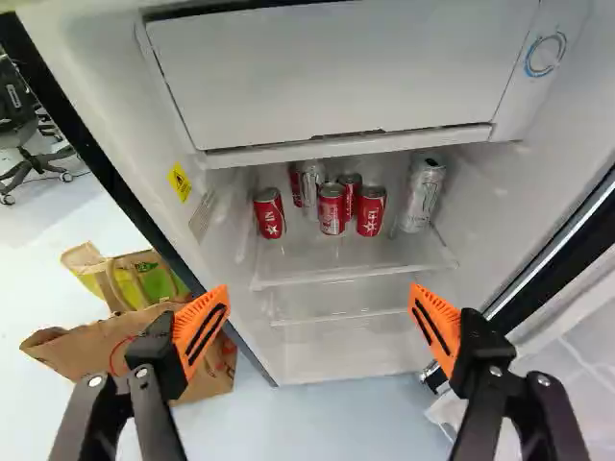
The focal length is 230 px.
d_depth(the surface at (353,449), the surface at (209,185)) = 0.247 m
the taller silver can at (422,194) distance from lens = 0.424 m
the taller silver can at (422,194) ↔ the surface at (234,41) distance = 0.363 m
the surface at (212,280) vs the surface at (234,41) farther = The surface at (212,280)
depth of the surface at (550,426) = 0.081 m
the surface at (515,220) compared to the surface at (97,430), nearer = The surface at (97,430)
